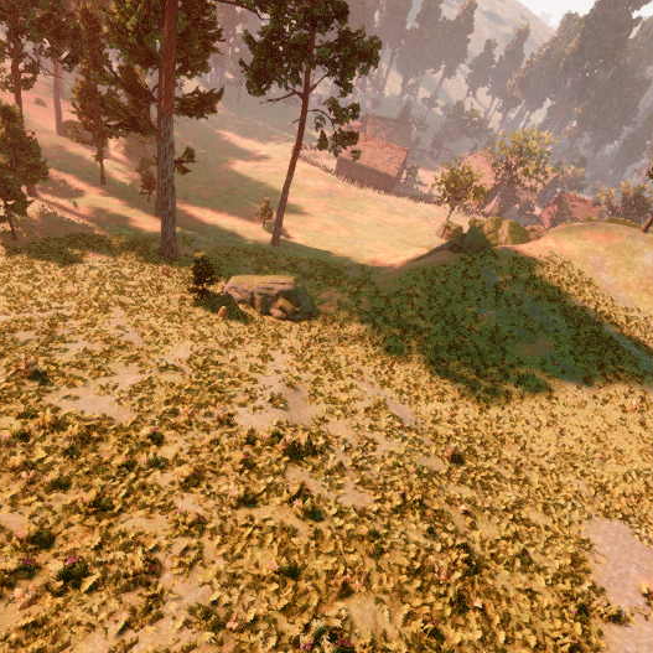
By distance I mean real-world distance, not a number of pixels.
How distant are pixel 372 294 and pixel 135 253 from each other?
769 inches

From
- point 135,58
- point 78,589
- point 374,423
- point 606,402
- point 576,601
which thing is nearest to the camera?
point 78,589

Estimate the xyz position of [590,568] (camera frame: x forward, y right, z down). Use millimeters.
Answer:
(12022, 8007, 7324)

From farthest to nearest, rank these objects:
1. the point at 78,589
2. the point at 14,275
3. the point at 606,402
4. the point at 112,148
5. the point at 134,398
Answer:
the point at 112,148
the point at 14,275
the point at 606,402
the point at 134,398
the point at 78,589

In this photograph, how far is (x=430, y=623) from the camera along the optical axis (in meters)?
8.33

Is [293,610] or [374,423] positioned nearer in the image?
[293,610]

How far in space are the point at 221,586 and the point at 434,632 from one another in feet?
14.8

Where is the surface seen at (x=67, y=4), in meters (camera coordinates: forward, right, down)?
(44.52, -29.07, -36.19)

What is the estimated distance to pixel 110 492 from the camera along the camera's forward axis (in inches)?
388

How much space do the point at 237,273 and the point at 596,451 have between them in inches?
1057

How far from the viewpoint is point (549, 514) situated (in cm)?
1410

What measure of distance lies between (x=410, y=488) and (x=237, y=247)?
31.2 meters

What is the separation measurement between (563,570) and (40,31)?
4647cm

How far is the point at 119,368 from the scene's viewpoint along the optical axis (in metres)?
16.2

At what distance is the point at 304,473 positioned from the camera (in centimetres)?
1181

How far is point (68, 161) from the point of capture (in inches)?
1919

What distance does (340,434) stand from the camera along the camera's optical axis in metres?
14.8

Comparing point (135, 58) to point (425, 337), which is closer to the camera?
point (425, 337)

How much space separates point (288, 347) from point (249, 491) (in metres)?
12.8

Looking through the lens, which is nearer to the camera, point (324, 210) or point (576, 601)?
point (576, 601)

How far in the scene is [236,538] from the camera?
9.04 m

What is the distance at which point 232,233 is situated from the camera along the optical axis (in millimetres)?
42532

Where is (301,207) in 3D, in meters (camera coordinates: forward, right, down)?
(56.91, -3.54, -17.10)
